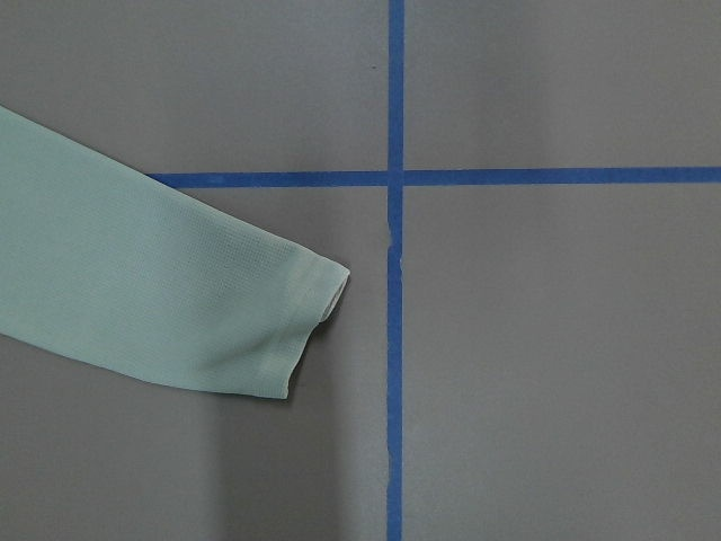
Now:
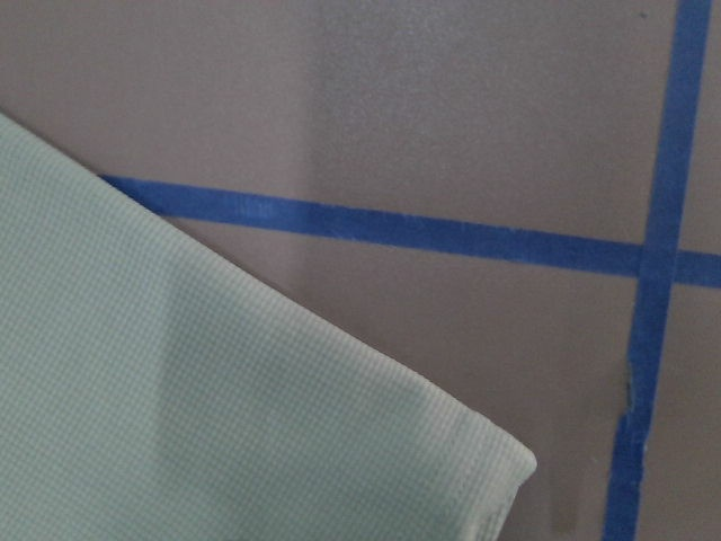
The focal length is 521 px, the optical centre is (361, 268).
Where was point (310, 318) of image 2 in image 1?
[245, 224]
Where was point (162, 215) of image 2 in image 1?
[175, 187]
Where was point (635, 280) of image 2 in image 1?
[386, 186]
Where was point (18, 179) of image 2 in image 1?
[110, 180]
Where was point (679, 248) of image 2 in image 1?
[404, 169]
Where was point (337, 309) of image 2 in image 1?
[257, 218]
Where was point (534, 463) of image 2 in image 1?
[349, 272]
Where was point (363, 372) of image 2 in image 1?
[272, 245]
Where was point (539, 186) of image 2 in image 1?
[338, 151]
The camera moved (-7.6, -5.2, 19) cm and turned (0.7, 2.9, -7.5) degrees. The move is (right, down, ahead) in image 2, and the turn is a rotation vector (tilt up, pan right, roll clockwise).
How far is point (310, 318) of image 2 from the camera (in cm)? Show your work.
Match in image 1: (245, 224)
Lens distortion: small
Without the rotation = (245, 224) rotated by (-0.7, -2.9, 7.5) degrees = (224, 213)
Shift in y = 213 − 318 = -105 px
Pixels from centre = 213 − 268 = -55 px
Depth = (focal length × move down − pixels from centre × move ahead) / shift = (521 × (-5.2) − (-55) × 19) / (-105) = (-2709.2 − (-1045)) / (-105) = -1664.2 / (-105) = 15.8 cm
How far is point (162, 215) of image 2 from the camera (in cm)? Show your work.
Match in image 1: (175, 187)
Lens distortion: small
Without the rotation = (175, 187) rotated by (-0.7, -2.9, 7.5) degrees = (157, 166)
Shift in y = 166 − 215 = -49 px
Pixels from centre = 166 − 268 = -102 px
Depth = (focal length × move down − pixels from centre × move ahead) / shift = (521 × (-5.2) − (-102) × 19) / (-49) = (-2709.2 − (-1938)) / (-49) = -771.2 / (-49) = 15.7 cm
